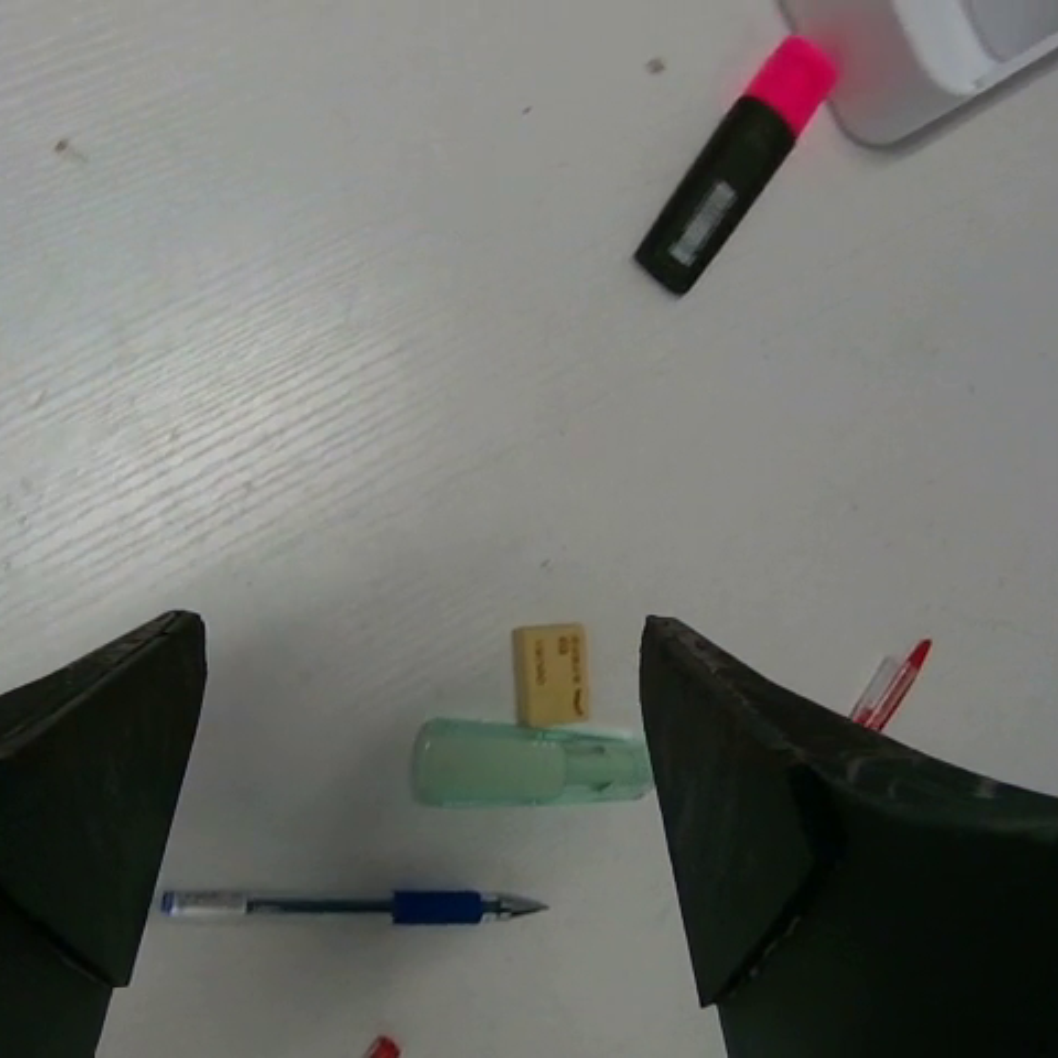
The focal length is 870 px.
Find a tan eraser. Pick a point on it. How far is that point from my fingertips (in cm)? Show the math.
Where the fingertips would meet: pixel (417, 635), depth ≈ 14.9 cm
Tan eraser: pixel (549, 671), depth ≈ 28.8 cm
Ahead = object depth - fingertip depth = 28.8 - 14.9 = 13.9 cm
Right of the fingertips ≈ 3.9 cm
Down from the fingertips ≈ 2.8 cm
Total distance = √(ahead² + right² + down²) = √(13.9² + 3.9² + 2.8²) = 14.7 cm
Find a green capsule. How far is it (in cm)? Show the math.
Pixel: (532, 763)
Edge pixels: (532, 728), (532, 805)
Apparent size = 805 - 728 = 77 px
Physical size ≈ 2.5 cm
Depth = focal length × physical size / apparent size = 870 × 2.5 / 77 = 28.2 cm
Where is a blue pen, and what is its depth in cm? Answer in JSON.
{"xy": [355, 904], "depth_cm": 27.7}
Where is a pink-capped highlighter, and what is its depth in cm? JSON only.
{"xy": [737, 166], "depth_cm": 30.7}
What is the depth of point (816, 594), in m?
0.328
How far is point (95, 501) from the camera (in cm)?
26.2
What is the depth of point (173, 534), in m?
0.268
